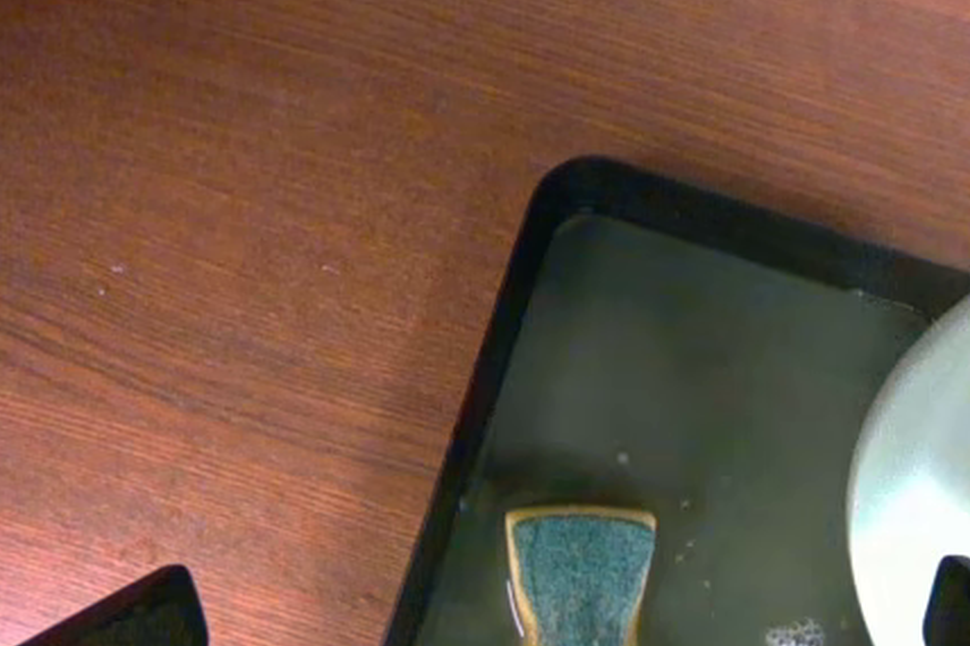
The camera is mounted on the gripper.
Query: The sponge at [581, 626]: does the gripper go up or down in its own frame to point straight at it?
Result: Down.
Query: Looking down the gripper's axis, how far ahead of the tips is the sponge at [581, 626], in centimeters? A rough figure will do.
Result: Approximately 12 cm.
